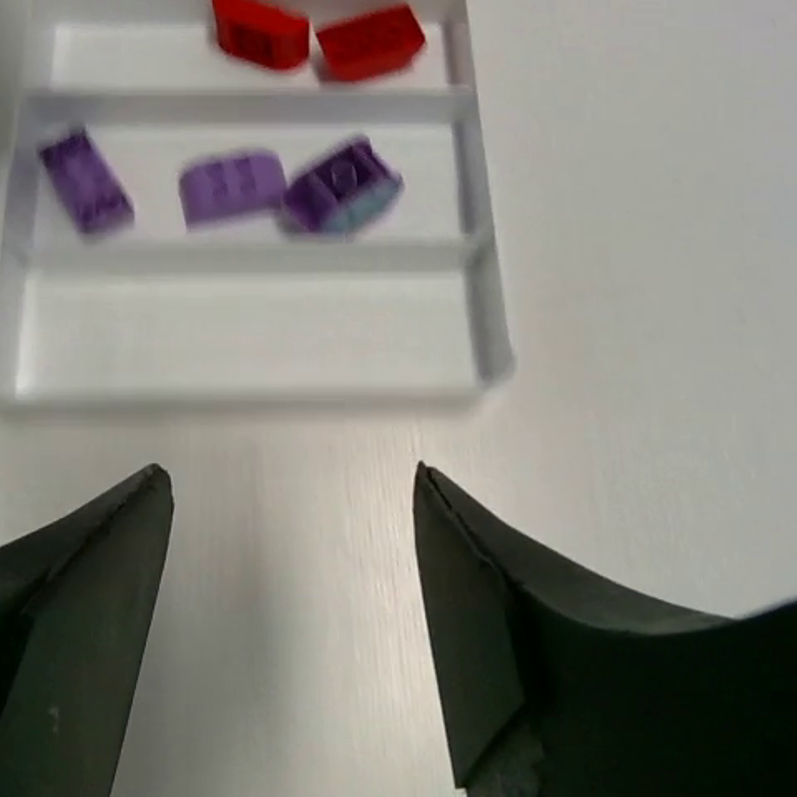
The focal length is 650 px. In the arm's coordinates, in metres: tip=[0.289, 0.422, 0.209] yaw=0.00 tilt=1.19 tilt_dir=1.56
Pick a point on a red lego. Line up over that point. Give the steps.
Red lego: pixel (369, 45)
Going straight down, the gripper lands at: (296, 552)
Error right in the image ≈ 0.040 m
Error up in the image ≈ 0.298 m
Image right, in the arm's axes = (cos(yaw), sin(yaw)) = (cos(0.00), sin(0.00)) = (1.000, 0.000)
Image up, in the arm's axes = (-sin(yaw), cos(yaw)) = (0.000, 1.000)
Move = error right × image right + error up × image up = 0.040 × (1.000, 0.000) + 0.298 × (0.000, 1.000) = (0.040, 0.298) m
Target = tip + move = (0.289, 0.422) + (0.040, 0.298) = (0.329, 0.720) m
Length of the move = √(0.040² + 0.298²) = 0.301 m
Lined up before the move (within 0.02 m)? 0.301 ≥ 0.02, so no
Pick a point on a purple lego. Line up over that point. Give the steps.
Purple lego: pixel (92, 195)
Going straight down, the gripper lands at: (296, 552)
Error right in the image ≈ -0.117 m
Error up in the image ≈ 0.192 m
Image right, in the arm's axes = (cos(yaw), sin(yaw)) = (cos(0.00), sin(0.00)) = (1.000, 0.000)
Image up, in the arm's axes = (-sin(yaw), cos(yaw)) = (0.000, 1.000)
Move = error right × image right + error up × image up = -0.117 × (1.000, 0.000) + 0.192 × (0.000, 1.000) = (-0.117, 0.192) m
Target = tip + move = (0.289, 0.422) + (-0.117, 0.192) = (0.172, 0.614) m
Length of the move = √((-0.117)² + 0.192²) = 0.225 m
Lined up before the move (within 0.02 m)? 0.225 ≥ 0.02, so no
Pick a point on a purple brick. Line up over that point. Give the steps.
Purple brick: pixel (349, 186)
Going straight down, the gripper lands at: (296, 552)
Error right in the image ≈ 0.026 m
Error up in the image ≈ 0.187 m
Image right, in the arm's axes = (cos(yaw), sin(yaw)) = (cos(0.00), sin(0.00)) = (1.000, 0.000)
Image up, in the arm's axes = (-sin(yaw), cos(yaw)) = (0.000, 1.000)
Move = error right × image right + error up × image up = 0.026 × (1.000, 0.000) + 0.187 × (0.000, 1.000) = (0.026, 0.187) m
Target = tip + move = (0.289, 0.422) + (0.026, 0.187) = (0.315, 0.609) m
Length of the move = √(0.026² + 0.187²) = 0.189 m
Lined up before the move (within 0.02 m)? 0.189 ≥ 0.02, so no
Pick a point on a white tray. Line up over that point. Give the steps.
White tray: pixel (236, 311)
Going straight down, the gripper lands at: (296, 552)
Error right in the image ≈ -0.036 m
Error up in the image ≈ 0.133 m
Image right, in the arm's axes = (cos(yaw), sin(yaw)) = (cos(0.00), sin(0.00)) = (1.000, 0.000)
Image up, in the arm's axes = (-sin(yaw), cos(yaw)) = (0.000, 1.000)
Move = error right × image right + error up × image up = -0.036 × (1.000, 0.000) + 0.133 × (0.000, 1.000) = (-0.036, 0.133) m
Target = tip + move = (0.289, 0.422) + (-0.036, 0.133) = (0.253, 0.555) m
Length of the move = √((-0.036)² + 0.133²) = 0.138 m
Lined up before the move (within 0.02 m)? 0.138 ≥ 0.02, so no
